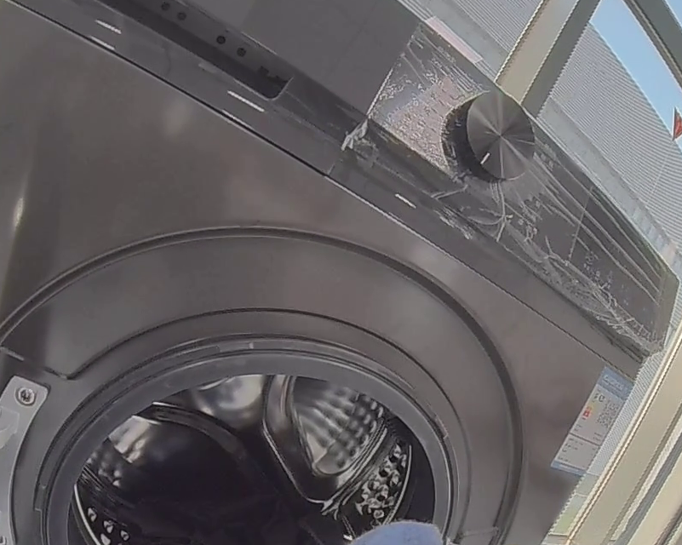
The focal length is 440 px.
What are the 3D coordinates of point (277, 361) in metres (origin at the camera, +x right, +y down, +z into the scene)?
(-0.040, 0.053, 0.267)

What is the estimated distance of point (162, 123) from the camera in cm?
22.7

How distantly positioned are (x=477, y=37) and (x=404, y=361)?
44.32 inches

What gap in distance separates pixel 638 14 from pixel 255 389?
1.68m

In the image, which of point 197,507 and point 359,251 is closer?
point 359,251

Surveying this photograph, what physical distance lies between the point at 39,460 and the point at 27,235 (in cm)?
13.5

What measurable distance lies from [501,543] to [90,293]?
1.323 feet

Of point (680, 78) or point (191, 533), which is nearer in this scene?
point (191, 533)

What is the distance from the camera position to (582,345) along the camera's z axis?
33.8cm

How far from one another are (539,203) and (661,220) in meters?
1.66

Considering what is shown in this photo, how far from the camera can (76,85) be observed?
8.29 inches

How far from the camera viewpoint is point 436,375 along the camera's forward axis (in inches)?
12.21

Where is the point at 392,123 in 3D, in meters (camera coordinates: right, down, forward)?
(0.028, -0.087, 0.252)

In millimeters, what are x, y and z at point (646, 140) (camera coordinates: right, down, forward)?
(1100, -523, 1361)

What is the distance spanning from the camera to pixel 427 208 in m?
0.27

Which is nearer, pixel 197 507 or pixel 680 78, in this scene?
pixel 197 507

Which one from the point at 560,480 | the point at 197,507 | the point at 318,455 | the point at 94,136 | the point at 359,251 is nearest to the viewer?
the point at 94,136

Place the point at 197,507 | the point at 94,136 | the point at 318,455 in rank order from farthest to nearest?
the point at 318,455
the point at 197,507
the point at 94,136

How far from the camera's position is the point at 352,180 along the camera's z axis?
25.7cm

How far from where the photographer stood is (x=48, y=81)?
20.6 cm

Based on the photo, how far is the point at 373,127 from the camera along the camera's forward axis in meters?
0.25

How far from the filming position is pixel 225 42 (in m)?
0.23
